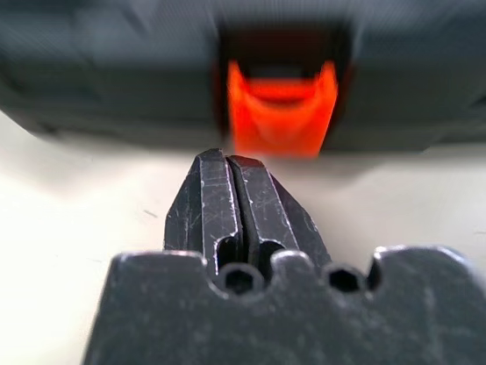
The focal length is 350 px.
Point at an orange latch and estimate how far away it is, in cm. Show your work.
Pixel: (278, 115)
Edges: (229, 109), (332, 109)
Span in pixels = 332 − 229 = 103 px
Physical span ≈ 2.7 cm
Depth = focal length × physical span ÷ span in pixels = 350 × 2.7 ÷ 103 = 9.2 cm
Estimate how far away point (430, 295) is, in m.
0.047
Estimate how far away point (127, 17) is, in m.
0.097
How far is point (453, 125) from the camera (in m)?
0.099
